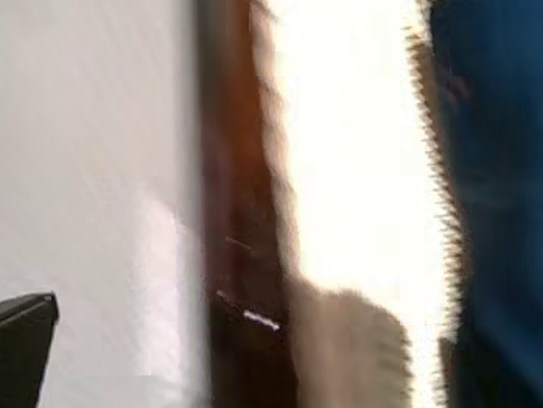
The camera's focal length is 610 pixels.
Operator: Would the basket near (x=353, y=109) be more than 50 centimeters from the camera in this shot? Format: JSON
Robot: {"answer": false}
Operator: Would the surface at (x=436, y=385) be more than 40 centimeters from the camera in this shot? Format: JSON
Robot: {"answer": false}
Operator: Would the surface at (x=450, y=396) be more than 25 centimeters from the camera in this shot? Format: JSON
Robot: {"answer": false}
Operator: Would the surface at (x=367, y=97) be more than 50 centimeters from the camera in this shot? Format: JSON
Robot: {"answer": false}
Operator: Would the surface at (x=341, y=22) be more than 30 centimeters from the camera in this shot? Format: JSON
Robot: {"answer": false}
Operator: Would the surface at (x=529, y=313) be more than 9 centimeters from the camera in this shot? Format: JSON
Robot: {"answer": true}
